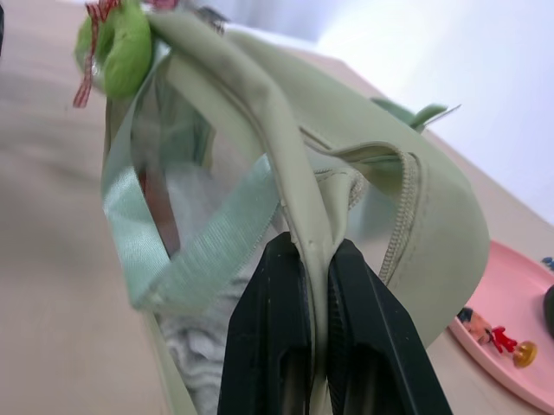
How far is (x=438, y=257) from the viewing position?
10.1 centimetres

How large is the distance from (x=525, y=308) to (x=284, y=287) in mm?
387

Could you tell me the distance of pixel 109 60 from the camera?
0.537 feet

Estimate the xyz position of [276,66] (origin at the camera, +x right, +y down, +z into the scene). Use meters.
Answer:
(0.001, -0.055, 0.132)

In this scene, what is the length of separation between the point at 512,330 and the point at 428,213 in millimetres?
304

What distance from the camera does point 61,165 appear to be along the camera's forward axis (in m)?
0.29

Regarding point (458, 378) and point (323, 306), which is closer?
point (323, 306)

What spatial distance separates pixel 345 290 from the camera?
6.8cm

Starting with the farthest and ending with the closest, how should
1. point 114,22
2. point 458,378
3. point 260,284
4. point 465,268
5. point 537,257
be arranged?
point 537,257 > point 458,378 > point 114,22 > point 465,268 > point 260,284

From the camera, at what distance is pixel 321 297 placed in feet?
0.24

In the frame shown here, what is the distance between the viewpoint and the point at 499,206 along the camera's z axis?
1.815ft

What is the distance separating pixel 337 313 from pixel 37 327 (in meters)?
0.20

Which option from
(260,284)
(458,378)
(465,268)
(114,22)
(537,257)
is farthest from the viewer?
(537,257)

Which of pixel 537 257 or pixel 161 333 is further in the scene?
pixel 537 257

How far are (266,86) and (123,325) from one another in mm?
172

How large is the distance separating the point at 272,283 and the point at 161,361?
16.7cm

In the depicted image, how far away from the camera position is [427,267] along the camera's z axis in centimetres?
10.1

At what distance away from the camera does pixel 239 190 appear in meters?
0.11

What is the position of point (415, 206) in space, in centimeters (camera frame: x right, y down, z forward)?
(4.0, 0.0, 9.6)

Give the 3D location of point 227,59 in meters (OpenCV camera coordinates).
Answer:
(-0.018, -0.058, 0.133)

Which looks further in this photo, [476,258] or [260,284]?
[476,258]

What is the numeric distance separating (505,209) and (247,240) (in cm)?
59.2

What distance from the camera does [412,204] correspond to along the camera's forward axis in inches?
3.79
